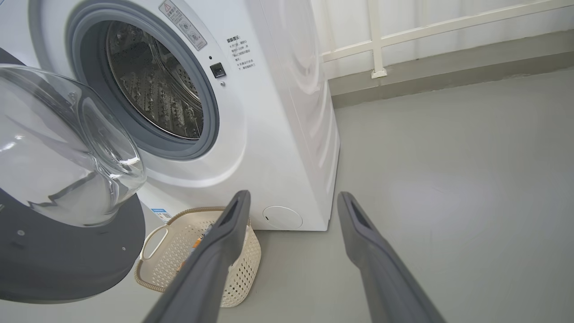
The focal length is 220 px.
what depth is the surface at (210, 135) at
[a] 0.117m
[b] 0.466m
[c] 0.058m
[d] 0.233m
[b] 0.466m
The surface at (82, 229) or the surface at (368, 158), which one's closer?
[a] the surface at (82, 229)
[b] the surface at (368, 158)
[a] the surface at (82, 229)
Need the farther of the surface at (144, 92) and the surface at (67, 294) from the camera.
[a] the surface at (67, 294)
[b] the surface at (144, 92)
[b] the surface at (144, 92)
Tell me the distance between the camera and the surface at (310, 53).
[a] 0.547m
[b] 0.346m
[a] 0.547m
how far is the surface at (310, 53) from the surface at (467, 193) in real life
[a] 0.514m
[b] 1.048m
[a] 0.514m
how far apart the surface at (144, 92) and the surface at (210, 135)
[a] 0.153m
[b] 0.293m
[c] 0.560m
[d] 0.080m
[b] 0.293m
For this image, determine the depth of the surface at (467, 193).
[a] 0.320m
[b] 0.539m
[b] 0.539m
